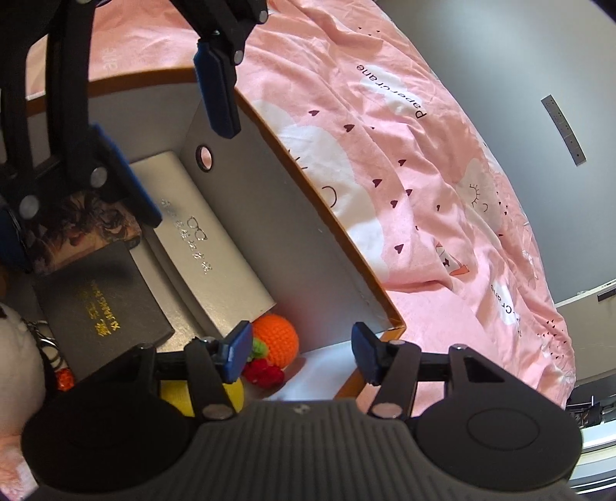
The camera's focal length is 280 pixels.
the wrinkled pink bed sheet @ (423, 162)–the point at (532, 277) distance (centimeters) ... 46.7
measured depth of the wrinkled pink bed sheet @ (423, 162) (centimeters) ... 40.7
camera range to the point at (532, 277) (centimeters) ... 56.0
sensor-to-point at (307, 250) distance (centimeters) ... 17.7
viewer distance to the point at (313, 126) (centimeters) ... 29.4
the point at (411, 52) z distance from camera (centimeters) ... 69.8
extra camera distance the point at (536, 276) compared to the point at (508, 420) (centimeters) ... 52.6
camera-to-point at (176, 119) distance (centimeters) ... 17.9
